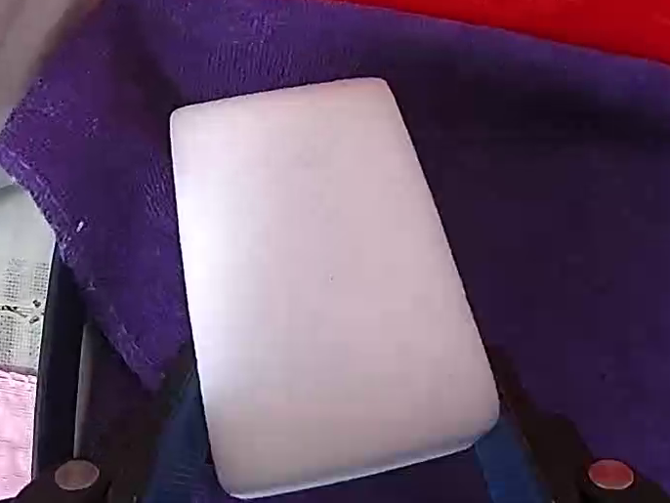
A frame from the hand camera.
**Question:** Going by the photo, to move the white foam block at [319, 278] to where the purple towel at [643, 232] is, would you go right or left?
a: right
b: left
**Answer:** a

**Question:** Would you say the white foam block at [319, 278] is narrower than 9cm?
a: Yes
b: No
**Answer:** a

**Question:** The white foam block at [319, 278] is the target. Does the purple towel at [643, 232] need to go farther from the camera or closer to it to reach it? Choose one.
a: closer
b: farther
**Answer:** a

